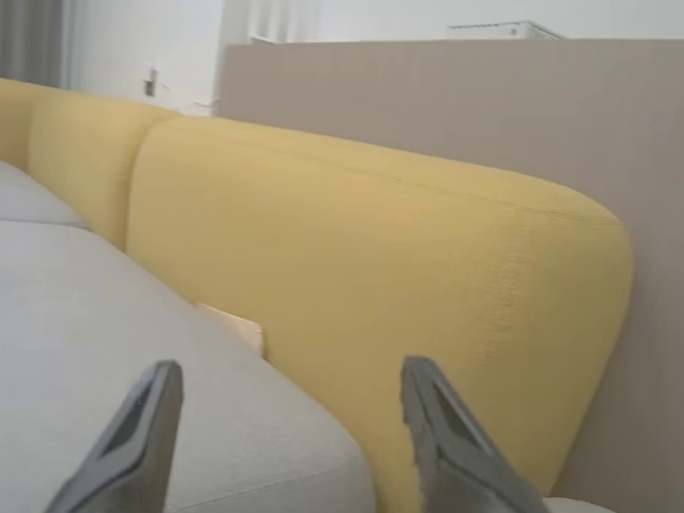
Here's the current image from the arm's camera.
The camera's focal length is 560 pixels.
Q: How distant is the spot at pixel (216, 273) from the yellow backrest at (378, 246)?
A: 437 mm.
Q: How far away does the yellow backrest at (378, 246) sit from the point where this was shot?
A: 753 mm.
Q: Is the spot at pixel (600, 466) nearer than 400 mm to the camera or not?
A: No.
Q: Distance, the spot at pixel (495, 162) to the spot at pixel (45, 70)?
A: 3088 mm.
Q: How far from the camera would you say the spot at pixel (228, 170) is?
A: 1082 mm.
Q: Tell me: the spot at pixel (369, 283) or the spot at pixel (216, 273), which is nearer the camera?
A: The spot at pixel (369, 283).
